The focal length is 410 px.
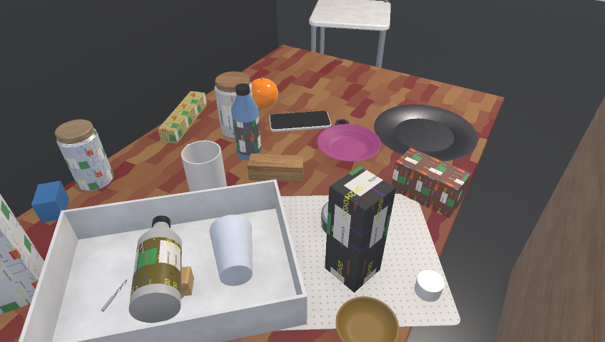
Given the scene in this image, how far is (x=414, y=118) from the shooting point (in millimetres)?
1069

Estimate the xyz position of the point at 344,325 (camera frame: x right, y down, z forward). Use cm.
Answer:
(6.4, 23.5, 61.8)

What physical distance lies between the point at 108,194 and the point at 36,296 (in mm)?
306

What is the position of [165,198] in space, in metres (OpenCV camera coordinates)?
(-0.248, 0.050, 0.737)

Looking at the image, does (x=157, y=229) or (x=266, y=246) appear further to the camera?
(x=266, y=246)

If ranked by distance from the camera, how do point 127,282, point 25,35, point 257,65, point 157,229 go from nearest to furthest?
point 157,229 → point 127,282 → point 25,35 → point 257,65

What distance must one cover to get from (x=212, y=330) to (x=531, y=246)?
1.11 metres

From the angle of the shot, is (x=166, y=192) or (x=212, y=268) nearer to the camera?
(x=212, y=268)

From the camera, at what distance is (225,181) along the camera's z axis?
2.815ft

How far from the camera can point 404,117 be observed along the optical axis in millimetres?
1067

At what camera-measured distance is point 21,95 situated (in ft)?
2.58

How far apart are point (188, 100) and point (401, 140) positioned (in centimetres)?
55.8

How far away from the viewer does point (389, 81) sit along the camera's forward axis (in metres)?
1.24

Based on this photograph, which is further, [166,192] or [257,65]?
[257,65]

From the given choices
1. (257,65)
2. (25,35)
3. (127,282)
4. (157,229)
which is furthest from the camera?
(257,65)

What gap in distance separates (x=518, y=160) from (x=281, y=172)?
159.8 centimetres

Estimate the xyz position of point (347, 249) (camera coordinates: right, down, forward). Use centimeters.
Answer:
(6.8, 11.9, 62.4)

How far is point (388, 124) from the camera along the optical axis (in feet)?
3.40

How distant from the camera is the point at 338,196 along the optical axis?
57.8 centimetres

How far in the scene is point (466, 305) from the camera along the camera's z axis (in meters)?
1.40

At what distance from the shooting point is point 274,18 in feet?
7.79

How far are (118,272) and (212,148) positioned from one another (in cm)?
29.3

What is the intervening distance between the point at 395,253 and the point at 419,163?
7.58 inches
